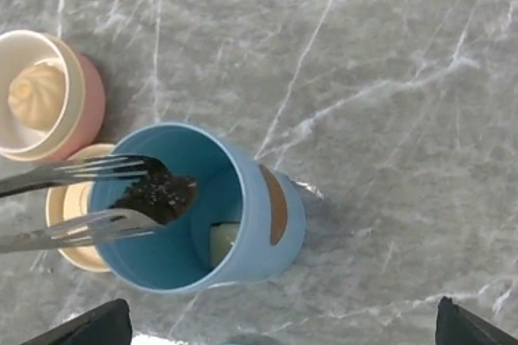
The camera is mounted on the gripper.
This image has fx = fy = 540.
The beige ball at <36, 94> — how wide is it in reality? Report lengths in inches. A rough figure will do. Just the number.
2

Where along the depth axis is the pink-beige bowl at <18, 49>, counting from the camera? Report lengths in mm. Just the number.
482

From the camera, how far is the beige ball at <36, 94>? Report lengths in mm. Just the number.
469

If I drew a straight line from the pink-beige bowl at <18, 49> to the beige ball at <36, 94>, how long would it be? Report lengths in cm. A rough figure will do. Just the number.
5

